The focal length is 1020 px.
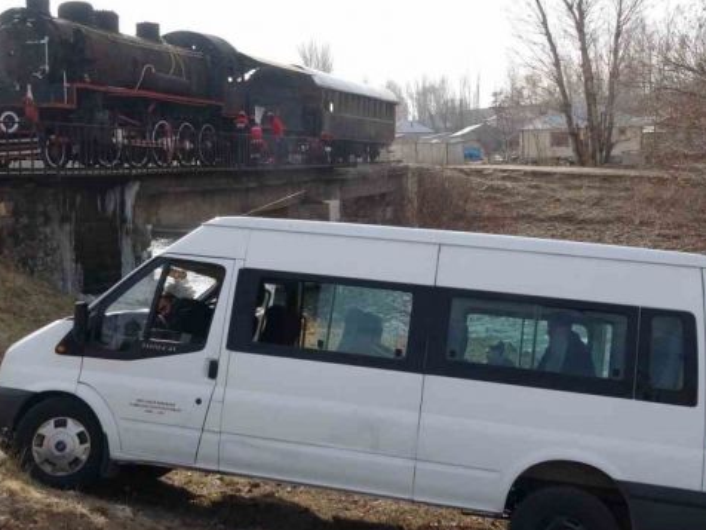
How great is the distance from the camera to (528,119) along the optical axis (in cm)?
7181

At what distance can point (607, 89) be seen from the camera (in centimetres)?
5326

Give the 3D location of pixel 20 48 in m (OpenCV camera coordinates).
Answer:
(-6.74, -4.39, 20.27)

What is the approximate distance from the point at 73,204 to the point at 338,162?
18.3 metres

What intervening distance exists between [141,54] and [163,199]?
3470 millimetres

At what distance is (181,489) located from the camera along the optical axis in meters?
8.19

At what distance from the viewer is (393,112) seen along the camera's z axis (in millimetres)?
45756

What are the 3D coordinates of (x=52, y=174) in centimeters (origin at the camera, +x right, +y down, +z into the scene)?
(-521, -157, 1741)

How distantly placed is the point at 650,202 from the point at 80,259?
511 inches

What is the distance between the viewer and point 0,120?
18.5 m

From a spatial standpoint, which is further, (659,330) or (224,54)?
(224,54)

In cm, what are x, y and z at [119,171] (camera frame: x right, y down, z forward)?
(-441, -176, 1903)

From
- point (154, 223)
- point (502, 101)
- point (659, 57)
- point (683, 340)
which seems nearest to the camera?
point (683, 340)

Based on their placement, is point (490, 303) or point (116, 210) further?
point (116, 210)

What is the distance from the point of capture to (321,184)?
32729 mm

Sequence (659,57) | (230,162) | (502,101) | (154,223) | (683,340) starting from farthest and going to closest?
(502,101) > (230,162) > (154,223) > (659,57) > (683,340)

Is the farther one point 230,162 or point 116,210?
point 230,162

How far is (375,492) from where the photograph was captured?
7.01 meters

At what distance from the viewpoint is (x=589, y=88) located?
52.9m

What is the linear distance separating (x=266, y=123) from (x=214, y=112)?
339cm

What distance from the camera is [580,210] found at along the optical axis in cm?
4628

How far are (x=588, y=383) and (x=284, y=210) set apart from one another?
24194 millimetres

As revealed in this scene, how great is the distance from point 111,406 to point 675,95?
13727 millimetres
